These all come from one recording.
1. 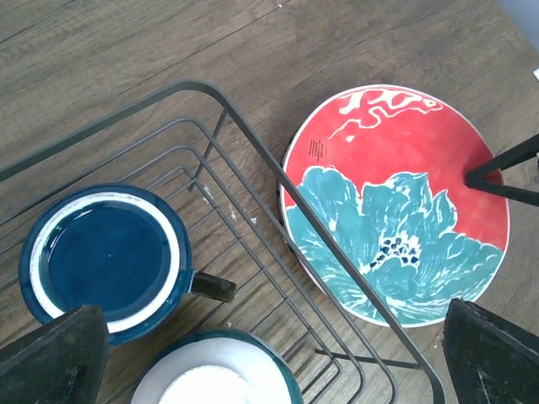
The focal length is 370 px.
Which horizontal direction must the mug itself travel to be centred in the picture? right
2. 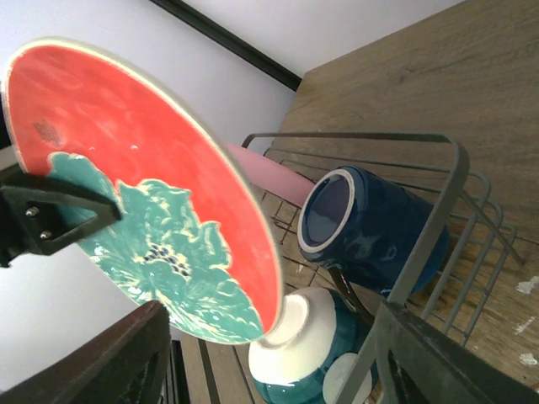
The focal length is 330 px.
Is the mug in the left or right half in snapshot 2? right
